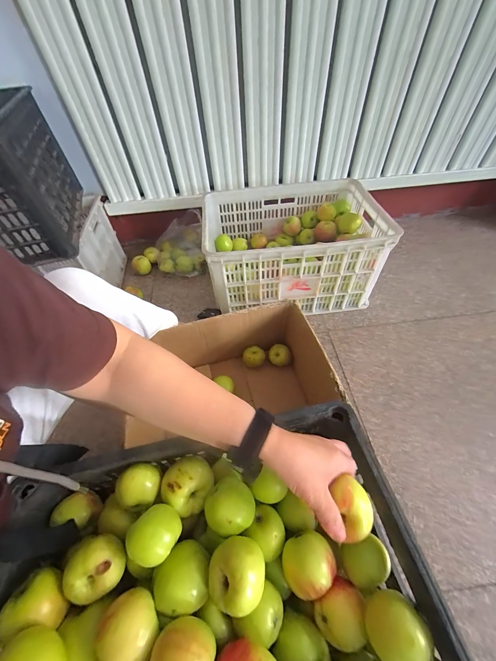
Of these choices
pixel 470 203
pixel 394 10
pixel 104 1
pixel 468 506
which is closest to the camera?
pixel 468 506

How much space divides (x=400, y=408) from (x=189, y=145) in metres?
1.147

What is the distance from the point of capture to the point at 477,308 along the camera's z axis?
2.930 ft

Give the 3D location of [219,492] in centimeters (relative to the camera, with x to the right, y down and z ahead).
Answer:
(-3.8, 21.4, 34.3)

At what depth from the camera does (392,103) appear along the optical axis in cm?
138.6

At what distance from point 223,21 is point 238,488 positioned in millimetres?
1276

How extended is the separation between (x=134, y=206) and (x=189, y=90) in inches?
17.56

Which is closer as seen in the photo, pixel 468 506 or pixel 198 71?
pixel 468 506

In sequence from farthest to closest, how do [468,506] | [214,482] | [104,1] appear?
[104,1]
[468,506]
[214,482]

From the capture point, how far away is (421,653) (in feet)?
0.833

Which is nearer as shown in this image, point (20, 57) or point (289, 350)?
point (289, 350)

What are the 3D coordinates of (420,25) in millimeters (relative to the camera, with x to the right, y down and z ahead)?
(604, -1069, 913)

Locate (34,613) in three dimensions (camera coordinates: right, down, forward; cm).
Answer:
(-23.0, 30.5, 28.0)

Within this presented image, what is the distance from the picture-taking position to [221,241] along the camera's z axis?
0.955 meters

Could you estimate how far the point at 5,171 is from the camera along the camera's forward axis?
55.4 cm

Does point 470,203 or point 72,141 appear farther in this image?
point 470,203

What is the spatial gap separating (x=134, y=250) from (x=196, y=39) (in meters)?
0.809

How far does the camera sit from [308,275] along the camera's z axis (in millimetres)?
776

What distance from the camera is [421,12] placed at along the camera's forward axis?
84.7cm

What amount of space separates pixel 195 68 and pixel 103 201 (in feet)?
1.846

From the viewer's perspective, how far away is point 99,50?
77.3cm

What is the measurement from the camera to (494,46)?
0.881 meters

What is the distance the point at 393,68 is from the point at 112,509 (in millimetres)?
1877
